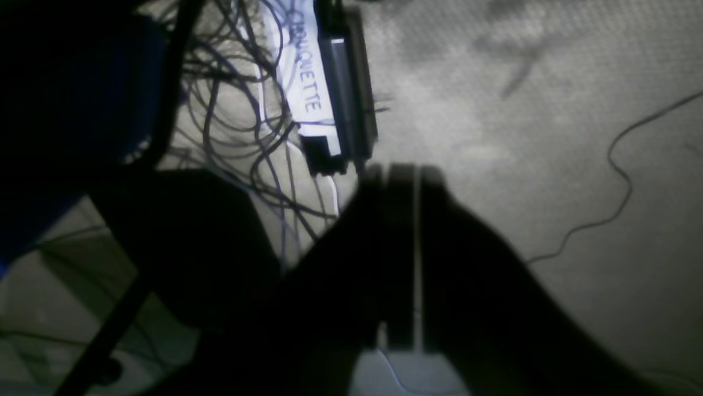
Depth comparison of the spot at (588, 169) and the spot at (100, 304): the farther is the spot at (100, 304).
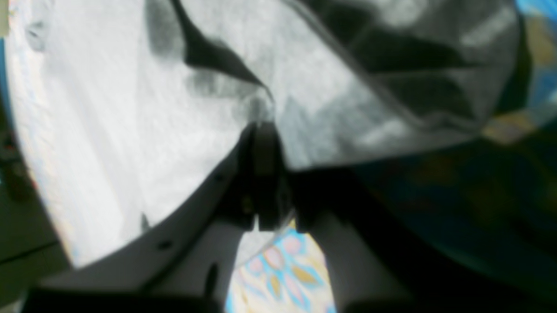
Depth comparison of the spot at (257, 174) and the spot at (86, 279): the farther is the spot at (257, 174).
